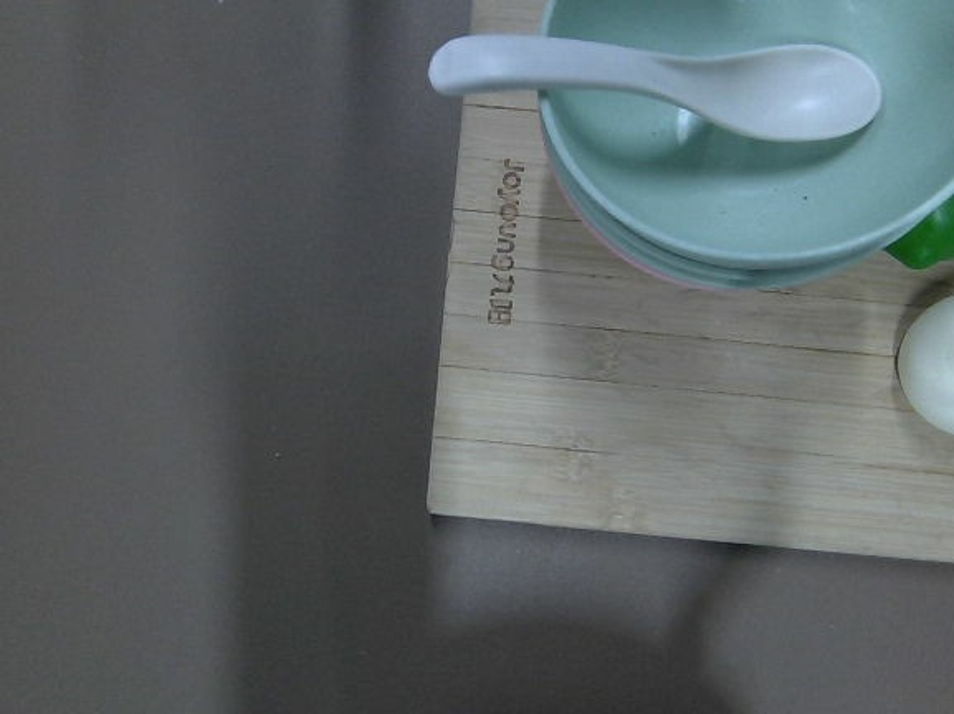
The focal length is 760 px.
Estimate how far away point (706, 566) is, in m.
0.34
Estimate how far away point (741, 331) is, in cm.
32.6
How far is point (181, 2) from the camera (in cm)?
33.9
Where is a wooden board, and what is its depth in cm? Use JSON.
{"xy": [634, 404], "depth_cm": 32.6}
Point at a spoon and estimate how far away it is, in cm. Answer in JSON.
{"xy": [787, 93], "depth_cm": 25.8}
